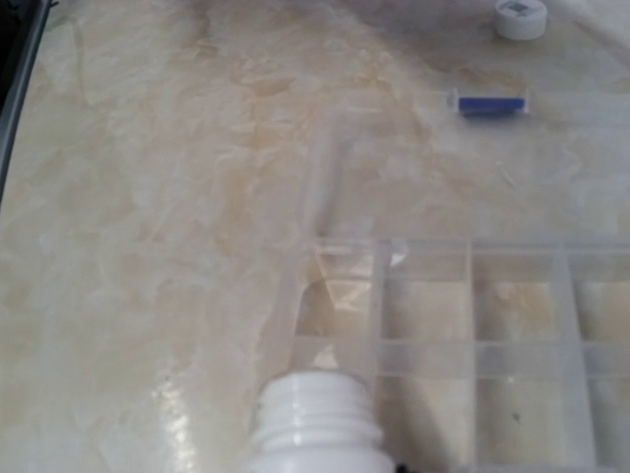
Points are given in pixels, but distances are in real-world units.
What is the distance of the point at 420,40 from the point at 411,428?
18.4 centimetres

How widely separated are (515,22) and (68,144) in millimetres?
224

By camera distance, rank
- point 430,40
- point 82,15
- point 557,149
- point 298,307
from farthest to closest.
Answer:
point 82,15 → point 430,40 → point 557,149 → point 298,307

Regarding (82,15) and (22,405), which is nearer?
(22,405)

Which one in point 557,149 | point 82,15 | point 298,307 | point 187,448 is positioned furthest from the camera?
point 82,15

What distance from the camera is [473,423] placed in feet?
0.39

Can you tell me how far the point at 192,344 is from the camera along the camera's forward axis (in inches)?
5.86

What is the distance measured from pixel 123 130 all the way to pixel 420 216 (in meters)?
0.15

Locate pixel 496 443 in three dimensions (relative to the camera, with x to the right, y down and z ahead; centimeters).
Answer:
(4.6, 5.1, 11.4)

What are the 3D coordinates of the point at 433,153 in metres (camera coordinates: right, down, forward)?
(0.046, -0.031, 0.181)

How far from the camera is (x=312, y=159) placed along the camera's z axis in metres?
0.19

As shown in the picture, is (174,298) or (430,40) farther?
(430,40)

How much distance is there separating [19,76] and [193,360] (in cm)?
26.8

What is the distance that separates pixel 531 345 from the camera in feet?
0.42

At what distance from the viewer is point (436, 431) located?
119 mm

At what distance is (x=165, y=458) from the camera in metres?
0.13

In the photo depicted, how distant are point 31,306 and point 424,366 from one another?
140 millimetres

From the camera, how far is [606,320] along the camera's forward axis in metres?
0.13

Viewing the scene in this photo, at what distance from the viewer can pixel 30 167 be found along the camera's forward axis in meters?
0.23

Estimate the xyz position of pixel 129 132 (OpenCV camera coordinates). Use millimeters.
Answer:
(-86, -50, 229)

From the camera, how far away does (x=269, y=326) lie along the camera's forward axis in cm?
14.8

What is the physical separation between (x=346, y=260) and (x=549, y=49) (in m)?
0.15
